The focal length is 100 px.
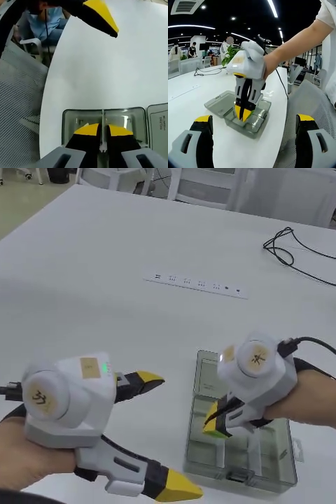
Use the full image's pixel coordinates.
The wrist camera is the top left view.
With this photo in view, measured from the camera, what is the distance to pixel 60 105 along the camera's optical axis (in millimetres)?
195

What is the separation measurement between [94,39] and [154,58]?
0.553ft

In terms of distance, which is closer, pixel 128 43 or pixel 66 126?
pixel 66 126

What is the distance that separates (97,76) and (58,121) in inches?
4.75

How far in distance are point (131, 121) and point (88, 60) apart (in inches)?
6.28

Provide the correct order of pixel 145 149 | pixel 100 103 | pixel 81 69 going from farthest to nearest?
pixel 81 69, pixel 100 103, pixel 145 149

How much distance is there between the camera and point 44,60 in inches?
37.37

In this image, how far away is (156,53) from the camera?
19.1 cm

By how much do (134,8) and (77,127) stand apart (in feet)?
1.698

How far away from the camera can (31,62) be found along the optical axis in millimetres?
214

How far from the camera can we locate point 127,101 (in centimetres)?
16.5

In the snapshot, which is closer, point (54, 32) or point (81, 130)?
point (81, 130)

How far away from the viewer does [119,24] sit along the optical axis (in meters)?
0.268

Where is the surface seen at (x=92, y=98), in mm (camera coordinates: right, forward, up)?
(16, 185, -27)

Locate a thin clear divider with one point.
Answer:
[102, 118]

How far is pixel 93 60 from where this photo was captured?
0.730 feet

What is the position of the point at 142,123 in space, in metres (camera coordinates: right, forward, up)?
(0.080, 0.117, -0.059)

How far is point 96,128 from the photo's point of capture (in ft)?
0.313
